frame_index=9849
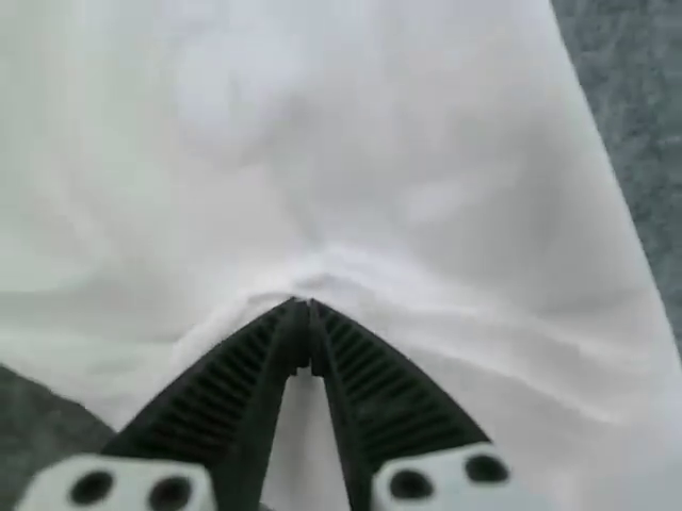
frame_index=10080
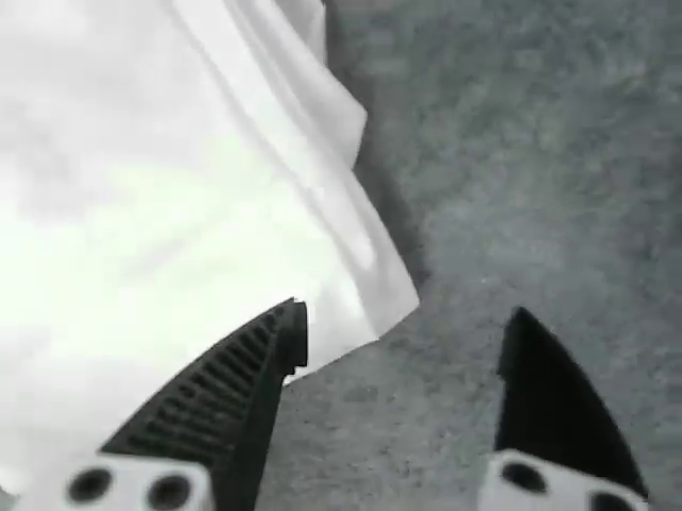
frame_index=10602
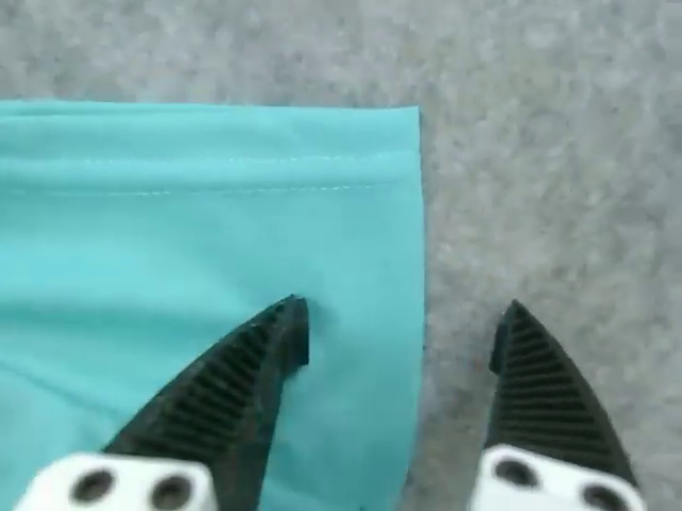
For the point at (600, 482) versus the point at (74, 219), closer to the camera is the point at (600, 482).
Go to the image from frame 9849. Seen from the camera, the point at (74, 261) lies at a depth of 116 mm.
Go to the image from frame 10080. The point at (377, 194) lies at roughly 146 mm from the camera.
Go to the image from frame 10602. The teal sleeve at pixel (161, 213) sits 111 mm from the camera.
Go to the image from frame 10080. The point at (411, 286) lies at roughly 159 mm from the camera.
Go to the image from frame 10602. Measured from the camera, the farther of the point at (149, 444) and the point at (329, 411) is the point at (329, 411).
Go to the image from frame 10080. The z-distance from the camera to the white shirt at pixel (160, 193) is 148 mm.
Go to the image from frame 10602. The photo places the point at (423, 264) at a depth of 119 mm.
